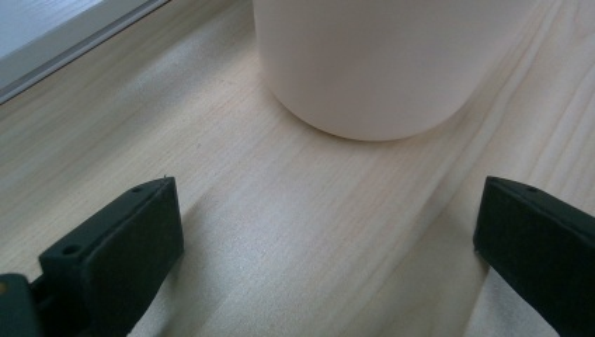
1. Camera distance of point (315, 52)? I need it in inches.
3.3 in
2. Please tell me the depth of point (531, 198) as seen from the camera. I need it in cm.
7.0 cm
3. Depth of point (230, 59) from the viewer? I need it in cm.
13.3 cm
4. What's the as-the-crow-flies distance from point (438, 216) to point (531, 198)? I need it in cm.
3.4 cm
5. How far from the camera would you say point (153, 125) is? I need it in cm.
11.6 cm
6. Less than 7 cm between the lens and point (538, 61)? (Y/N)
N
